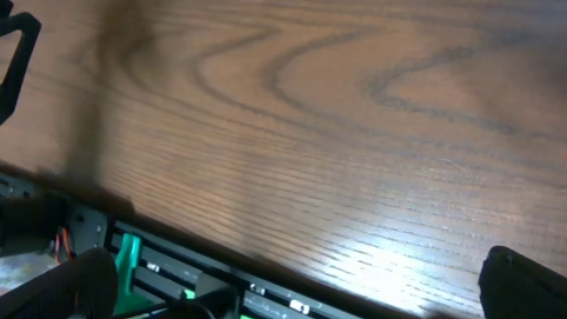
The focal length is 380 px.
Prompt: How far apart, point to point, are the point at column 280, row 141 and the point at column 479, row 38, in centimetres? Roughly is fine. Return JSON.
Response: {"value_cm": 17}

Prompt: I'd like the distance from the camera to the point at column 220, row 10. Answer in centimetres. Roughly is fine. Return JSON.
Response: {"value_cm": 37}

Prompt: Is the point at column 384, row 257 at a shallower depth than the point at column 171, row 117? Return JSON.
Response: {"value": true}

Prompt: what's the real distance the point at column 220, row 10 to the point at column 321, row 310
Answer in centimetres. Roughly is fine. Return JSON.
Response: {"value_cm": 29}

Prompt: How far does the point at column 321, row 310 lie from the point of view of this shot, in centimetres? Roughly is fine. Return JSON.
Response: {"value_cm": 28}

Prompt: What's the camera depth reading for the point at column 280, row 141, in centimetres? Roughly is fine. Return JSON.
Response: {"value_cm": 33}

